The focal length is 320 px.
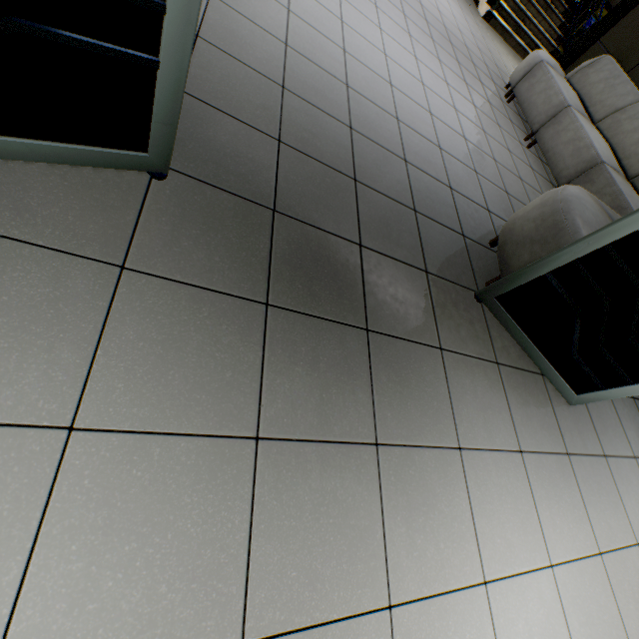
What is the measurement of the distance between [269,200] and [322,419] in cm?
101

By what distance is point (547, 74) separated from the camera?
442cm

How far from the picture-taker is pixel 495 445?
1644 millimetres

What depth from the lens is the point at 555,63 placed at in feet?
15.8

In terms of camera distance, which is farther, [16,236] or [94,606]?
[16,236]

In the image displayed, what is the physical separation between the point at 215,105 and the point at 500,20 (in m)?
9.26

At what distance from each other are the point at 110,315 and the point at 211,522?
0.67m

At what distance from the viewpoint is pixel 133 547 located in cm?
79

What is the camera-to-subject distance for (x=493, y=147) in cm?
370

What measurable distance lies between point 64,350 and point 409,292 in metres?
1.53

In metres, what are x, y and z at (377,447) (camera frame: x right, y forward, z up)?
(0.23, 1.27, -0.51)

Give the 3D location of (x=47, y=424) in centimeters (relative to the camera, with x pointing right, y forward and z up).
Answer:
(-68, 80, -26)

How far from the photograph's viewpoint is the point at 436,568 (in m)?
1.20

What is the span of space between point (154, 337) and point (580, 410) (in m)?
2.75

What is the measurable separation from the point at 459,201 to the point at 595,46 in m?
4.88

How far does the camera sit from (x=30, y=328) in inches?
33.6

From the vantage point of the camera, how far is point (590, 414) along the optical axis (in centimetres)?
232

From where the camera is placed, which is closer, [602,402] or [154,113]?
[154,113]

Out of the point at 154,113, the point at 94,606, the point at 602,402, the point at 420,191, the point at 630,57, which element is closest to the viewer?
the point at 94,606

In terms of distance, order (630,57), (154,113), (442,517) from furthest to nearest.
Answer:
(630,57) > (442,517) > (154,113)

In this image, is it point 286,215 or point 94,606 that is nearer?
point 94,606

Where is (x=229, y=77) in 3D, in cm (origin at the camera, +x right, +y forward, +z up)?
(-48, 171, 129)

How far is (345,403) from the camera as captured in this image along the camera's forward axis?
1274 mm
